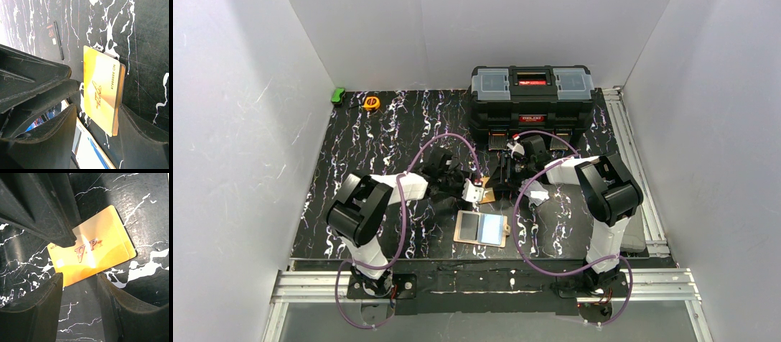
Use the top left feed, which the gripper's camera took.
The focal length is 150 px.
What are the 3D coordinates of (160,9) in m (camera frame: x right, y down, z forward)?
(0.046, -0.046, 0.090)

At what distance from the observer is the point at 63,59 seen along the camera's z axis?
0.764 feet

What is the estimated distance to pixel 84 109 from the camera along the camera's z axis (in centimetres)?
21.1

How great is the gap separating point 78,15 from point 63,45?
2.29 inches

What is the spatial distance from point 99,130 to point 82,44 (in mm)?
110

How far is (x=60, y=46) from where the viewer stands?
0.226 metres

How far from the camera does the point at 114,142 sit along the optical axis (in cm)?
17.9

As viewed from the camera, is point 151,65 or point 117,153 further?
point 117,153

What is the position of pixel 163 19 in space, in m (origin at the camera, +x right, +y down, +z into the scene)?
(0.049, -0.040, 0.090)

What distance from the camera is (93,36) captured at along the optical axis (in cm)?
15.5

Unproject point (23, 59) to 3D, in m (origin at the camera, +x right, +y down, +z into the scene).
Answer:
(-0.062, -0.026, 0.164)

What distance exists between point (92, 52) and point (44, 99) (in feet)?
0.281

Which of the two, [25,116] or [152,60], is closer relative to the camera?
[152,60]

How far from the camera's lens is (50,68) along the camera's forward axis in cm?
15.7

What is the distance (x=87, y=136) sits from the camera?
225mm

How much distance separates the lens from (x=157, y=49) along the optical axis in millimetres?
99

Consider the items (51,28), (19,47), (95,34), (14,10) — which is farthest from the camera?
(19,47)

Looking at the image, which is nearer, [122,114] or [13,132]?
[122,114]

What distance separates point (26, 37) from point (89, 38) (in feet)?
0.836

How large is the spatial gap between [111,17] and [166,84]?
70 mm

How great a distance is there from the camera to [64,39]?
0.210 m

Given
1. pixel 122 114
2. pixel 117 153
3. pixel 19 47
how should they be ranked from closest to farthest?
pixel 122 114, pixel 117 153, pixel 19 47
